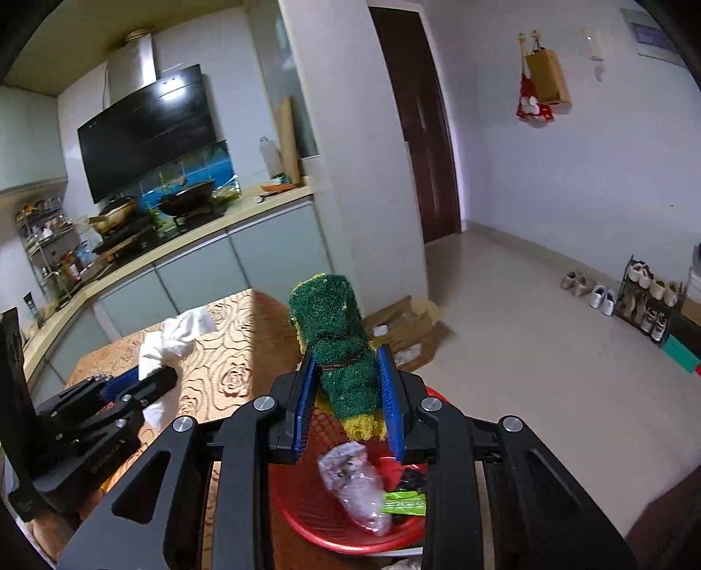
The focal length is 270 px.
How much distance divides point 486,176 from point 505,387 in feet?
5.20

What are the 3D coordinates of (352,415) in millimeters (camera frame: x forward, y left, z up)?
(101, -2, -52)

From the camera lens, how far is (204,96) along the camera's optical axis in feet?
3.36

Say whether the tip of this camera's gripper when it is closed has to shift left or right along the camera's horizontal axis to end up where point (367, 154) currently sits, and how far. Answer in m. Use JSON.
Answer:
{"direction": "right", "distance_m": 0.063}

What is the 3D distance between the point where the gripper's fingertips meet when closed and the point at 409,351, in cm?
96.6

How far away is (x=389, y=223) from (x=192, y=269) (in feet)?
2.67

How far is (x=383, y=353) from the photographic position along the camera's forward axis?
4.32 inches

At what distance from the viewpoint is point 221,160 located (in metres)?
1.31

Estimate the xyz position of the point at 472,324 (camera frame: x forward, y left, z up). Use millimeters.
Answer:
(1240, -618, -181)

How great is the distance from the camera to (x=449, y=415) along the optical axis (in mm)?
71

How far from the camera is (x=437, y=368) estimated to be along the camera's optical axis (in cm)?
108.0

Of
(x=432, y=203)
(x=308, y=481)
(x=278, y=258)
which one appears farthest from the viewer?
(x=432, y=203)

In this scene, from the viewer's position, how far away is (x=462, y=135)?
175.4cm

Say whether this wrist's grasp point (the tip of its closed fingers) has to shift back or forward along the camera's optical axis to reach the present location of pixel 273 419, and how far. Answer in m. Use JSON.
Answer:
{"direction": "back", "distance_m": 0.056}

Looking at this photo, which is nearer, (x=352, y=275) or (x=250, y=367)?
(x=250, y=367)

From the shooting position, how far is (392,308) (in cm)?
111.0

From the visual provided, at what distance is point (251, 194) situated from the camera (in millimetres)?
1370

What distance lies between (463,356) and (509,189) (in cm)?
132.4

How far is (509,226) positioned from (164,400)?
2193 millimetres

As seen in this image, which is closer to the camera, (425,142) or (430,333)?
(430,333)

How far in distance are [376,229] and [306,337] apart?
881mm

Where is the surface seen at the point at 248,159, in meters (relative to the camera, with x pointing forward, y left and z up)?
(1.373, 0.583, 0.747)

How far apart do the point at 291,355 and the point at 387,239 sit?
0.55m

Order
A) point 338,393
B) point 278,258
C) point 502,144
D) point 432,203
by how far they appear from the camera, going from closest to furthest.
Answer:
1. point 338,393
2. point 278,258
3. point 502,144
4. point 432,203

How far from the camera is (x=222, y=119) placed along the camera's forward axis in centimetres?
120.1

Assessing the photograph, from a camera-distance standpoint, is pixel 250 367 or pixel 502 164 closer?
pixel 250 367

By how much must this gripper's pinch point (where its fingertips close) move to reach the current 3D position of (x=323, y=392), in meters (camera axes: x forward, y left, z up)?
(-0.022, 0.012, -0.007)
